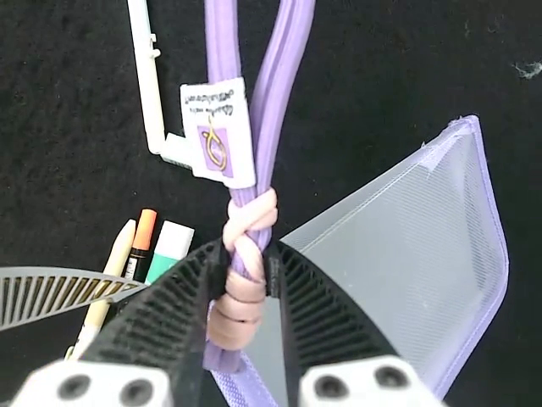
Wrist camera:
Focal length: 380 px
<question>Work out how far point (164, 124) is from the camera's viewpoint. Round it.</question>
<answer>The camera is 26cm from point (164, 124).</answer>
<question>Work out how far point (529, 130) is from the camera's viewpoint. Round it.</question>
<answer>The camera is 29cm from point (529, 130).</answer>
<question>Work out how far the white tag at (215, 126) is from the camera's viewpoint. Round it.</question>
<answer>The camera is 10cm from the white tag at (215, 126).</answer>
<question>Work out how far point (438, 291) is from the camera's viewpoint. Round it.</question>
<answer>The camera is 25cm from point (438, 291).</answer>
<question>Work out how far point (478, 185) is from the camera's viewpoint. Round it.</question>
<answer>The camera is 28cm from point (478, 185).</answer>
